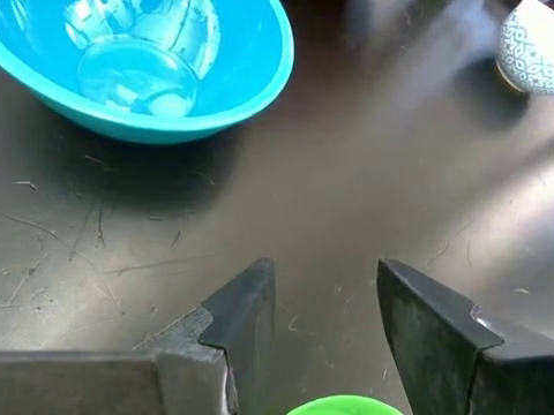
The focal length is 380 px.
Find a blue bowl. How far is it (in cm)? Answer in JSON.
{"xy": [156, 69], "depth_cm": 24.2}
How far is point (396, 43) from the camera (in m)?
0.39
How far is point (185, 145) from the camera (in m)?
0.24
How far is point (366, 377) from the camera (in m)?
0.22
